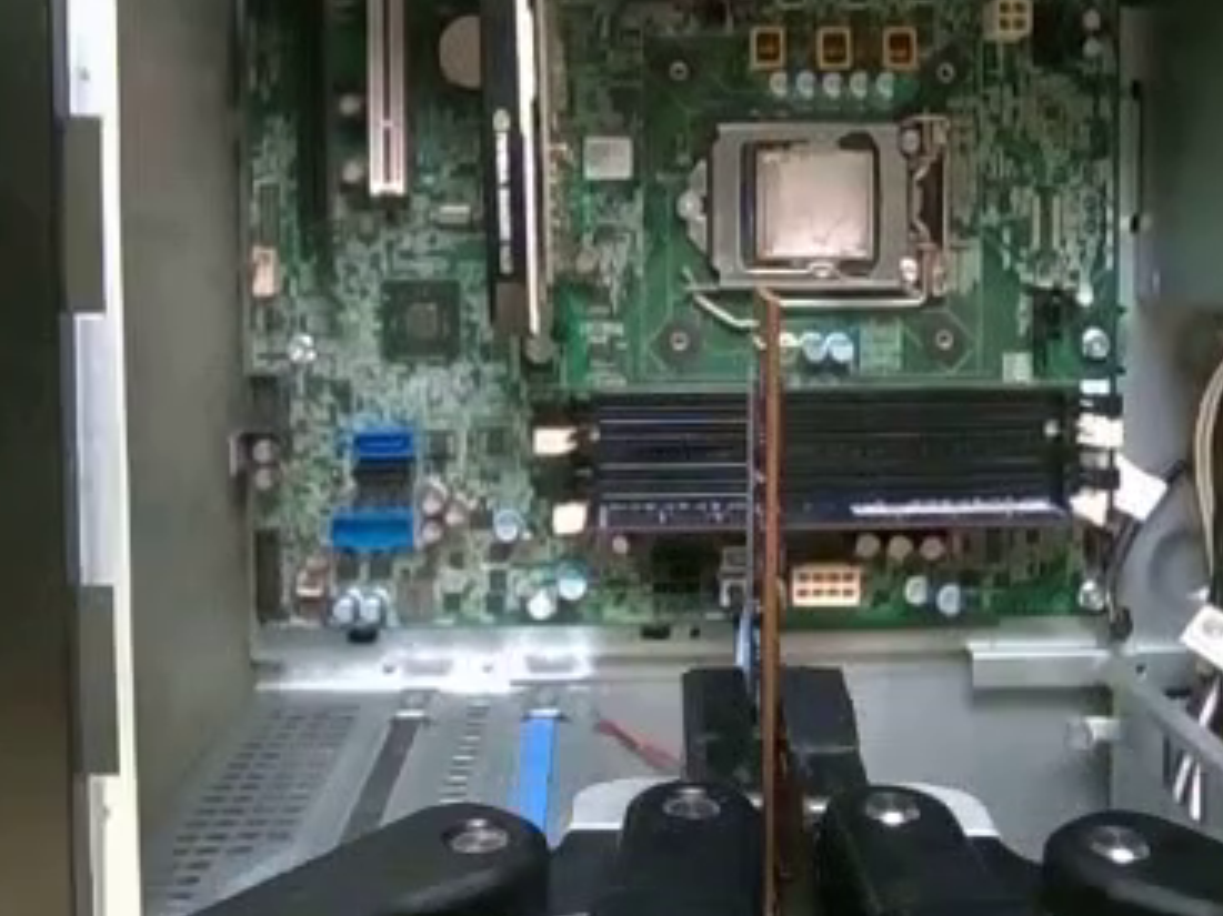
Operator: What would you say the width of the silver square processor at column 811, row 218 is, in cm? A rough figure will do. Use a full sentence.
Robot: The silver square processor at column 811, row 218 has a width of 3 cm.
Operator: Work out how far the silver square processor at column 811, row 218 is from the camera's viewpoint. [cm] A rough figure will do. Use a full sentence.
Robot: Relative to the camera, the silver square processor at column 811, row 218 sits at a depth of 37 cm.
